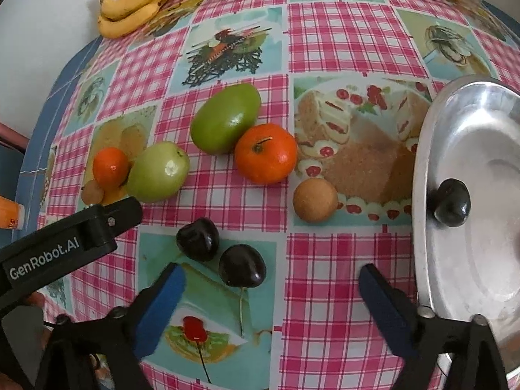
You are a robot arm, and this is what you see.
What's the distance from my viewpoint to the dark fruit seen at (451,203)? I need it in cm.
From the viewpoint of this photo, the dark fruit seen at (451,203) is 9.8cm away.
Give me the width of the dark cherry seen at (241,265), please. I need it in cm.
The breadth of the dark cherry seen at (241,265) is about 2.7cm.
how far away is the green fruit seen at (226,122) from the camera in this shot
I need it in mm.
From the viewpoint of this photo, the green fruit seen at (226,122) is 129mm away.
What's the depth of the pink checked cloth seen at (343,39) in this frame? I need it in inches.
The camera is separated from the pink checked cloth seen at (343,39) by 6.1in.
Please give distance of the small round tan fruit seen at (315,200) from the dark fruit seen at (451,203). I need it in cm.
From the small round tan fruit seen at (315,200) to the dark fruit seen at (451,203) it is 8.3cm.
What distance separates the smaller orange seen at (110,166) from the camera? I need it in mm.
In camera coordinates, the smaller orange seen at (110,166) has a depth of 153mm.
